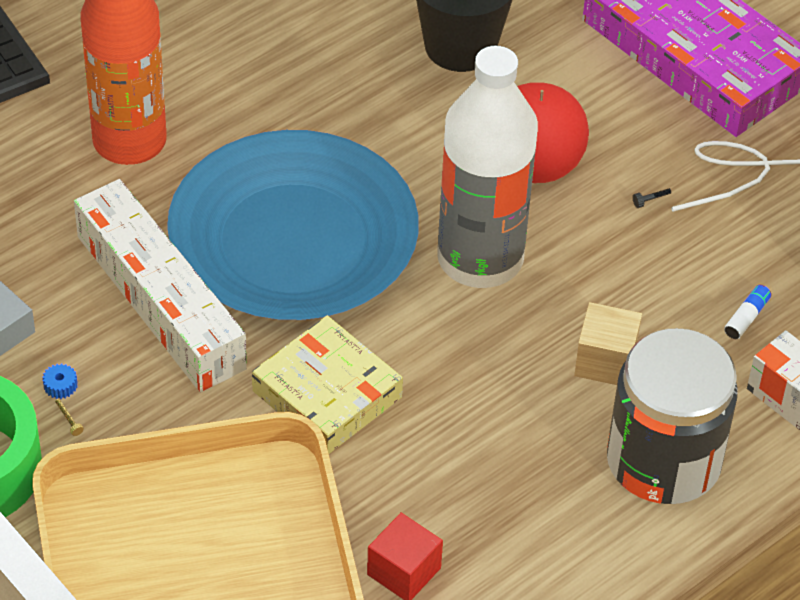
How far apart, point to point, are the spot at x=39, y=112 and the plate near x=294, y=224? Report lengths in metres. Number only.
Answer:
0.24
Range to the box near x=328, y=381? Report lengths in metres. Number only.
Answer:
1.84
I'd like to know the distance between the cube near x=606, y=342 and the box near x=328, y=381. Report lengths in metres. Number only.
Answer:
0.21
